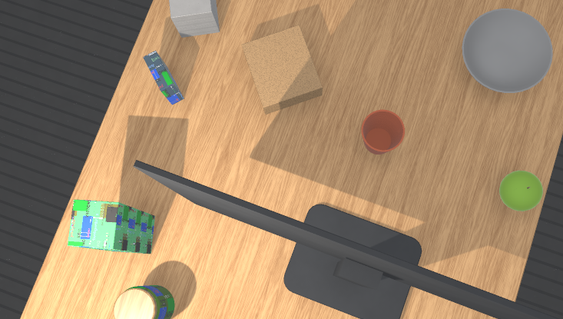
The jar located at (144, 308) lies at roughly 96.7 cm from the camera.
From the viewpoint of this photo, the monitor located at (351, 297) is 107.2 cm away.
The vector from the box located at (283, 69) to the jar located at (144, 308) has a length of 48.9 cm.
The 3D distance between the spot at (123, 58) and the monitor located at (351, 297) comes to 137.7 cm.
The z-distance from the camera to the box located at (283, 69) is 111.8 cm.
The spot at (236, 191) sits 113.0 cm from the camera.
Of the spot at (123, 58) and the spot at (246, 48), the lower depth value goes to the spot at (246, 48).
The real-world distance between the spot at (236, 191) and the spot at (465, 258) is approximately 43.7 cm.
